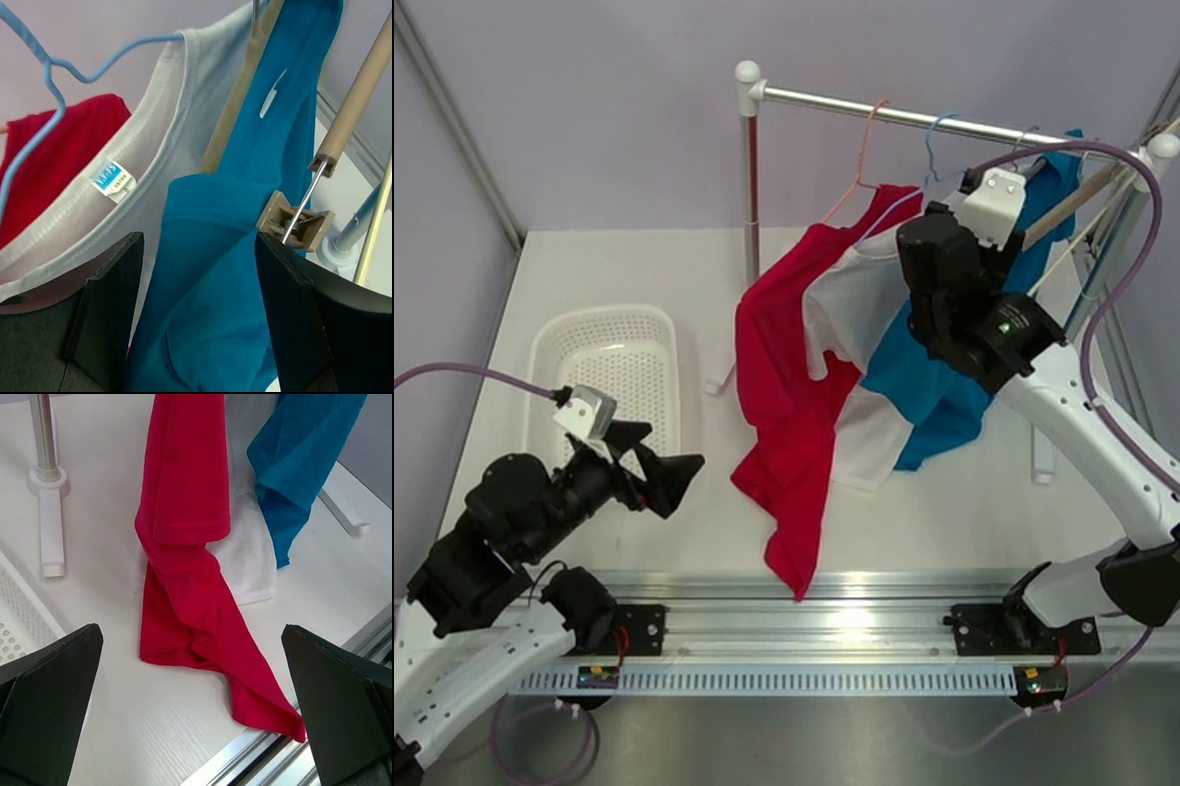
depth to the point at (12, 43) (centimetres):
44.3
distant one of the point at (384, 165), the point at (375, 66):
point at (384, 165)
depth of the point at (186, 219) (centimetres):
16.8
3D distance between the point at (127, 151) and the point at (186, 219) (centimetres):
10.4
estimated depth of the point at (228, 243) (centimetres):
17.2
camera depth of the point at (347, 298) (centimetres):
7.4
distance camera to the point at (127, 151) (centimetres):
24.8
